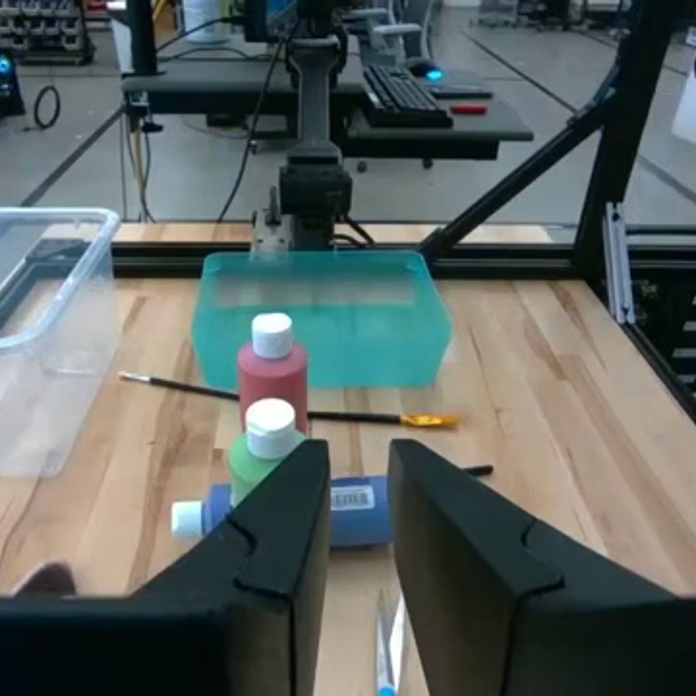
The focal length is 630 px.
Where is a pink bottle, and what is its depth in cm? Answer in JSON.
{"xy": [271, 354], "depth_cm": 42.3}
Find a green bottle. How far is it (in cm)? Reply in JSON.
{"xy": [271, 435], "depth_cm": 33.4}
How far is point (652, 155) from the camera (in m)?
3.728
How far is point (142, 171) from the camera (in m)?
1.405
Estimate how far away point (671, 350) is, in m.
0.877
